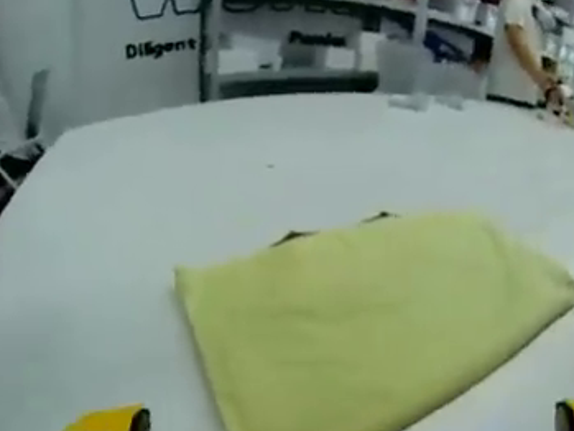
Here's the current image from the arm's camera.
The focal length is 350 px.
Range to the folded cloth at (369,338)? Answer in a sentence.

The folded cloth at (369,338) sits about 25.0cm away.

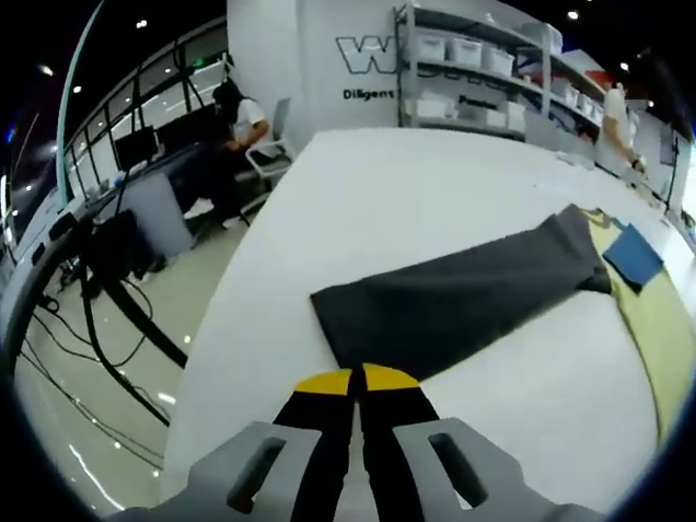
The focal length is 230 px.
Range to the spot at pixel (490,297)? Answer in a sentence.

The spot at pixel (490,297) sits about 15.1cm away.

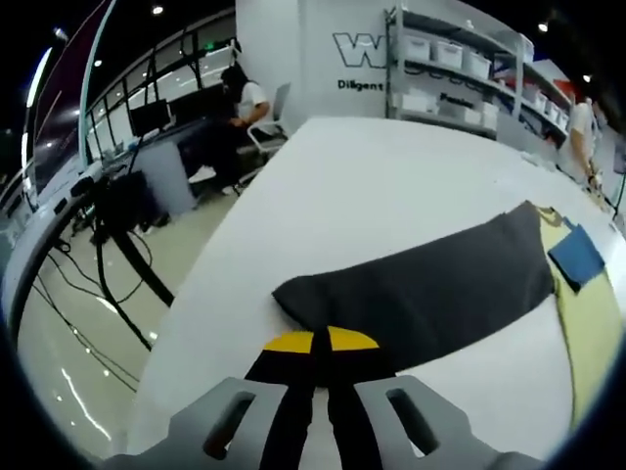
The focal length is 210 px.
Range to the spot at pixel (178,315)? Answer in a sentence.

The spot at pixel (178,315) sits about 14.5cm away.

